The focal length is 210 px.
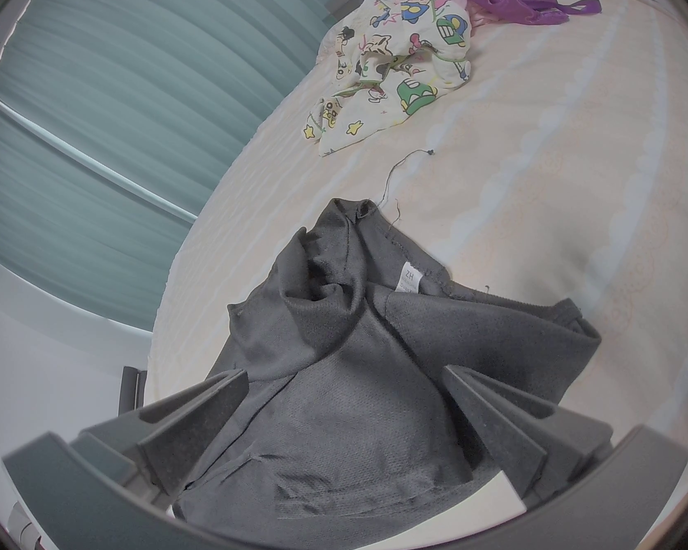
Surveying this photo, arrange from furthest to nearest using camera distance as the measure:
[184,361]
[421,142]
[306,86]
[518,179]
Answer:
[306,86] → [184,361] → [421,142] → [518,179]

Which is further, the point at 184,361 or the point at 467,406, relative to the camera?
the point at 184,361

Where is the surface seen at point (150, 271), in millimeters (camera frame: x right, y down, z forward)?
(-1658, -16, 1428)

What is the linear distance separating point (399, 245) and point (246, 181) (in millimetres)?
546

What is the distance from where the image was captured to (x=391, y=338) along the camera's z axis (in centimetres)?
11.6

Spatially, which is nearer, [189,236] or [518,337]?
[518,337]

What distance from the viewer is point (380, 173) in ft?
0.608

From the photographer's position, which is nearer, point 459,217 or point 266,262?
point 459,217

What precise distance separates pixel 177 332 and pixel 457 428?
0.659 m

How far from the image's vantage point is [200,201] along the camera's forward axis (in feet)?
4.254

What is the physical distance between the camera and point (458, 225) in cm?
12.4

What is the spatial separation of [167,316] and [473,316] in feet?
3.158

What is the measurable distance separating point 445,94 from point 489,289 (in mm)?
208

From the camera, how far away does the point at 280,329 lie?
0.175m

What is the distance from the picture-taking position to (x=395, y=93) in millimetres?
189

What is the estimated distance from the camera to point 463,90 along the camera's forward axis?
154mm

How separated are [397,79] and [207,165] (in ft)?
4.865

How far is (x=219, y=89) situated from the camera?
2.925ft

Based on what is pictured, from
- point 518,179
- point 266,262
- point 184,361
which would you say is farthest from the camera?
point 184,361

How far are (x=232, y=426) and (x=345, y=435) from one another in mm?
149

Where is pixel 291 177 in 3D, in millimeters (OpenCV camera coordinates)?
(-84, -155, 316)

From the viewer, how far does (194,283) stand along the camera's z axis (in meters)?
0.512

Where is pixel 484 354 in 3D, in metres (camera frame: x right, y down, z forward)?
(0.064, 0.037, 0.084)
